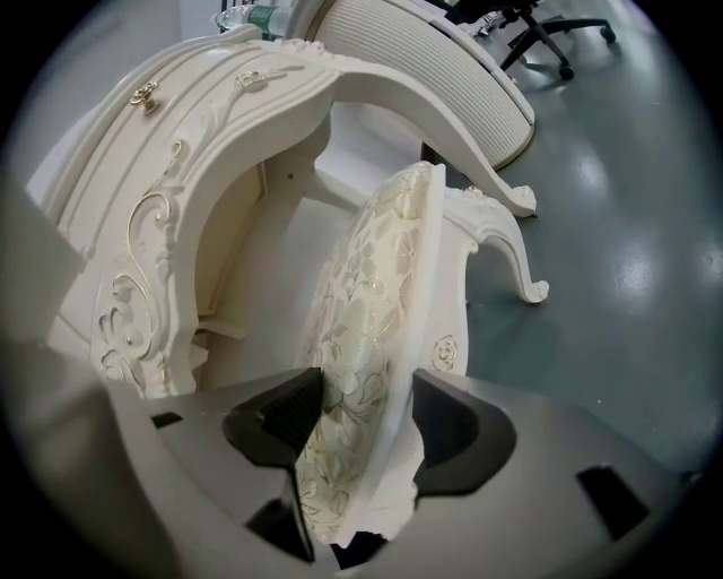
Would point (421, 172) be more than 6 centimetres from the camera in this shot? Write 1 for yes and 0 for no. 1
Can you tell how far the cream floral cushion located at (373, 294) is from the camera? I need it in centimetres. 9.7 centimetres.
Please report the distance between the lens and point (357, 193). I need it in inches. 19.9 inches.
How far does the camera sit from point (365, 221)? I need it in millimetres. 116 millimetres.
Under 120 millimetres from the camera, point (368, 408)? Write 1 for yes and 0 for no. 1
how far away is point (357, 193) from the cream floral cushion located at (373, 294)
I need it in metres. 0.508 metres.
